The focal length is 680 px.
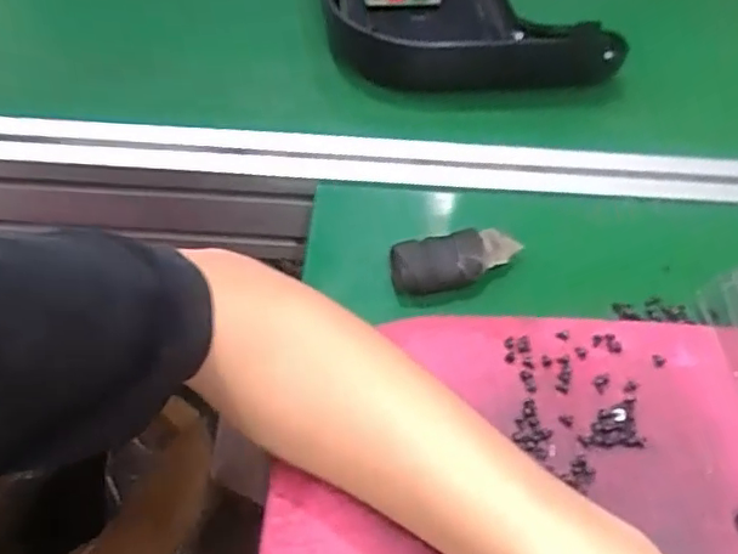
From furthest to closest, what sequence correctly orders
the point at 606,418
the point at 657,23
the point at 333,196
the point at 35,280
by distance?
1. the point at 657,23
2. the point at 333,196
3. the point at 606,418
4. the point at 35,280

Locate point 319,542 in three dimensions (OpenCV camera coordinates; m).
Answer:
(-0.020, 0.109, 0.282)

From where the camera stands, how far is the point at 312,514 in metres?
0.291

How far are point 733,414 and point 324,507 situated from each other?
0.636 ft

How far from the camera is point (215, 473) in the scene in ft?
3.089

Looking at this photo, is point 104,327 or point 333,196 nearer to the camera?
point 104,327

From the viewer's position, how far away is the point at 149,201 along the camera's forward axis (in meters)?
0.460

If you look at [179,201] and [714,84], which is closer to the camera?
[179,201]

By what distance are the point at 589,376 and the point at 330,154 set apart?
8.45 inches

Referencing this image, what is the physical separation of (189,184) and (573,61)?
283 mm

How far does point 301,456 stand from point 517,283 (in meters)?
0.181

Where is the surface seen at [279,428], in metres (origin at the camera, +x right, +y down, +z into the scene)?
(-0.036, 0.060, 0.273)

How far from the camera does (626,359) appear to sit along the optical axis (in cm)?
34.1

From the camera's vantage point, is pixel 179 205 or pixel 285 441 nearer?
pixel 285 441

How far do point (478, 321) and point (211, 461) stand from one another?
664 millimetres

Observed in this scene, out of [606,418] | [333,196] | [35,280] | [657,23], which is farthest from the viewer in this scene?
[657,23]

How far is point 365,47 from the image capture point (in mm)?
479

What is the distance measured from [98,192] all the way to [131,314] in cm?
21.9

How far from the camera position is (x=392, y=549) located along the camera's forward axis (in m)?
0.279

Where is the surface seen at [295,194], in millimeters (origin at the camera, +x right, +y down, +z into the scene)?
(-48, -53, 445)

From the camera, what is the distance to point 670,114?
1.186 meters

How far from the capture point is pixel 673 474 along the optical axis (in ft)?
0.996

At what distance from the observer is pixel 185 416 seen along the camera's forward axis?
2.998 ft
